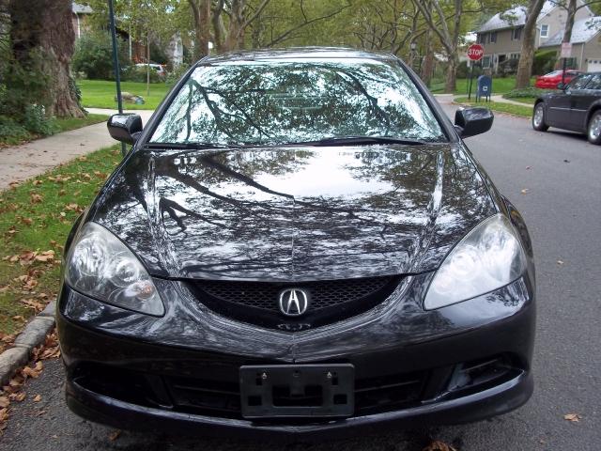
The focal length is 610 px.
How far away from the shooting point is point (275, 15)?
44812 millimetres

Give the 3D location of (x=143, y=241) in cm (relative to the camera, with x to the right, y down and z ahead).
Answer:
(-59, 6, 227)

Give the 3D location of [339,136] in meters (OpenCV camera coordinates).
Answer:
(0.21, -0.48, 3.27)

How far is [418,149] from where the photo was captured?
3.09 m

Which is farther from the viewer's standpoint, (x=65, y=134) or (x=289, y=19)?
(x=289, y=19)

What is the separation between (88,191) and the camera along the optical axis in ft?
22.6

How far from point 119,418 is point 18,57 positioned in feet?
36.3

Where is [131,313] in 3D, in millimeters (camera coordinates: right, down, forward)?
(-581, 303, 2098)

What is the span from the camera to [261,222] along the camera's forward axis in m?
2.32

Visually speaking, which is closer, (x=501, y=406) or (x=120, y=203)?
(x=501, y=406)

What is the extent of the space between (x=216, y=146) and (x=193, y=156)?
0.62 feet

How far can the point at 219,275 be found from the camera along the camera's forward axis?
2.08 m

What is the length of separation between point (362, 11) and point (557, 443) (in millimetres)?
52370

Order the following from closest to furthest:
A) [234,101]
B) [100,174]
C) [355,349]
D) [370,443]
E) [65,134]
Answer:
[355,349] < [370,443] < [234,101] < [100,174] < [65,134]

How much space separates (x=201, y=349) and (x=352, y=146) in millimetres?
1554

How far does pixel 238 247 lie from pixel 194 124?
1.46m

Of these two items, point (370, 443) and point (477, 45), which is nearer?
point (370, 443)

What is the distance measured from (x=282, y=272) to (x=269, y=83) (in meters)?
1.91

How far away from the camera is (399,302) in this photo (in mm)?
2053

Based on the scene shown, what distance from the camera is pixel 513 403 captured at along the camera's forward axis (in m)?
2.16

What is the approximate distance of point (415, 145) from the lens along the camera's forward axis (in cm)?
318

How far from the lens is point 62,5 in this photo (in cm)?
1189

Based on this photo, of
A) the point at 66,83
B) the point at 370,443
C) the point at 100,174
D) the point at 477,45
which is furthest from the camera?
the point at 477,45
